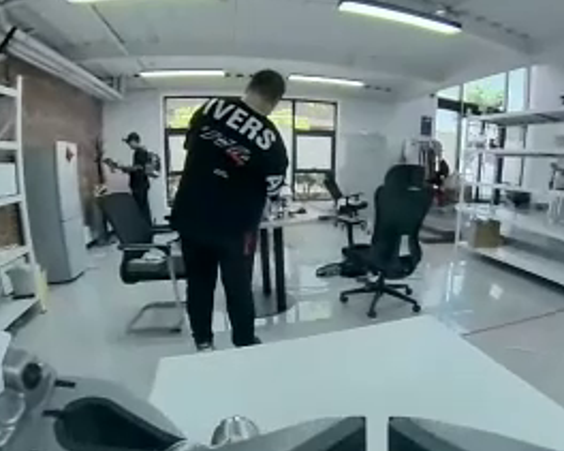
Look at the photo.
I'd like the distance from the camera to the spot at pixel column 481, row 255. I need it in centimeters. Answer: Approximately 370.9 centimeters.
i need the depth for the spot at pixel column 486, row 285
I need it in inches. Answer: Estimated at 110.3 inches.
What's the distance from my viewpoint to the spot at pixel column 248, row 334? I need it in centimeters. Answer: Depth: 191.1 centimeters.
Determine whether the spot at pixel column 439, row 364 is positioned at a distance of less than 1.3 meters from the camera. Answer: Yes
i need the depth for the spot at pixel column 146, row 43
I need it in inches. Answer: 167.6 inches, roughly.
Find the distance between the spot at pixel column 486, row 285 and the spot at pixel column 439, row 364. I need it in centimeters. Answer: Best guess: 288.1 centimeters.
